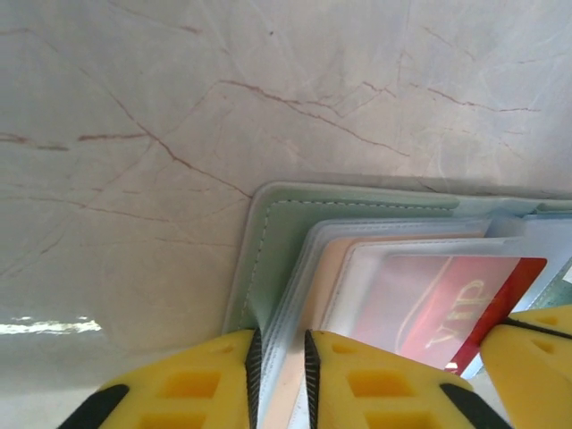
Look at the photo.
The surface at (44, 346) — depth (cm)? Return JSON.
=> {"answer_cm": 7.1}
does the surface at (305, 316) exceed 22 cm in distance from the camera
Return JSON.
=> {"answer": false}
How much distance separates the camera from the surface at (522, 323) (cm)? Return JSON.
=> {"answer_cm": 11.1}
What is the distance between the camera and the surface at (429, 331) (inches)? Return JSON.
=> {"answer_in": 4.5}
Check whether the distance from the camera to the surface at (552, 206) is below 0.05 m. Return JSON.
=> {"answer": false}
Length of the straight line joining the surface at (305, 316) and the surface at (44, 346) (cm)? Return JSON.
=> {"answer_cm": 5.9}
